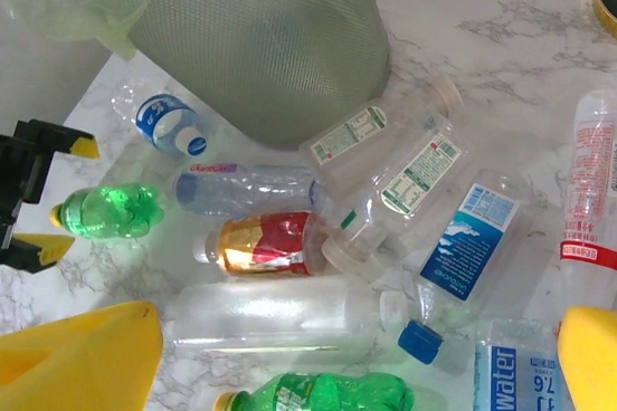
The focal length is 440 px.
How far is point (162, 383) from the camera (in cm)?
42.4
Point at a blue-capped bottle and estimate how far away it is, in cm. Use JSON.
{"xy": [168, 123], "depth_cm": 51.3}
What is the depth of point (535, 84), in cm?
44.7
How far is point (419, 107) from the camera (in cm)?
42.6
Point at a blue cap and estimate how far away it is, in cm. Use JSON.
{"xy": [418, 338], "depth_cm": 33.6}
